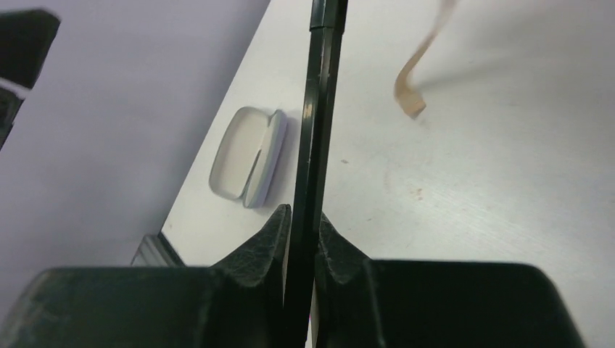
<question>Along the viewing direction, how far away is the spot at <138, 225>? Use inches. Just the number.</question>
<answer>30.6</answer>
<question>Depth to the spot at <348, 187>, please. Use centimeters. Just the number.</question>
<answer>47.6</answer>
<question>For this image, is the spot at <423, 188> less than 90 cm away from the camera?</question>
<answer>yes</answer>
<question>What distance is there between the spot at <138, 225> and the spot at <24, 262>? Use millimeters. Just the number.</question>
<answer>222</answer>
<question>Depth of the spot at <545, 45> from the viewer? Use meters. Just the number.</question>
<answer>0.363</answer>
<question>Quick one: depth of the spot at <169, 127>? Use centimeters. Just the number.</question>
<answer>73.8</answer>
